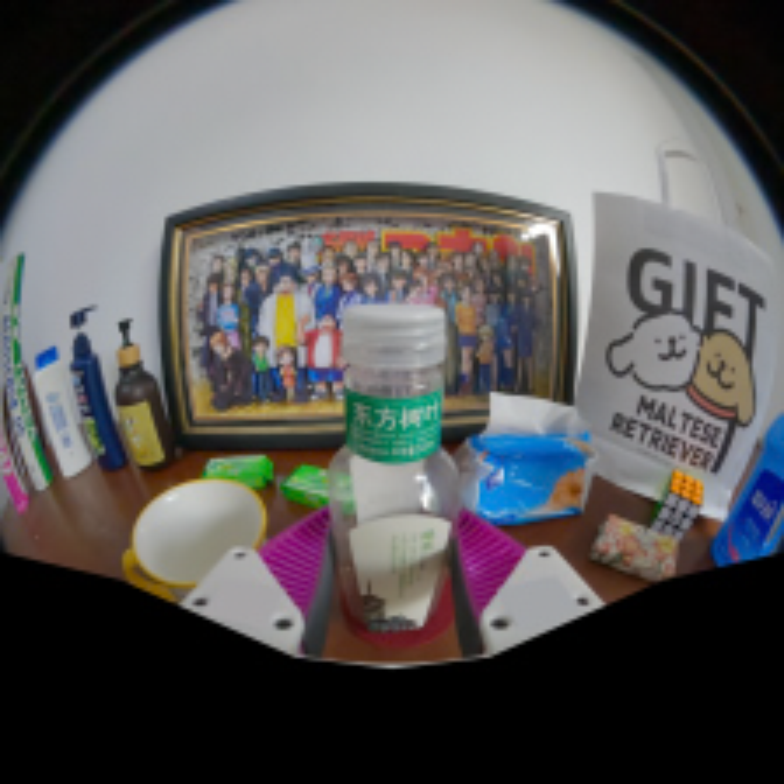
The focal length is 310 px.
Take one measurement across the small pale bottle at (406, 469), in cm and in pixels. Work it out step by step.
Real size ≈ 4.9 cm
Endpoints: (330, 469), (456, 469)
Size in the image = 456 - 330 = 126 px
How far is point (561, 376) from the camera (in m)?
0.41
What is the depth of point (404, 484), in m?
0.10
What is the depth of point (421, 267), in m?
0.37
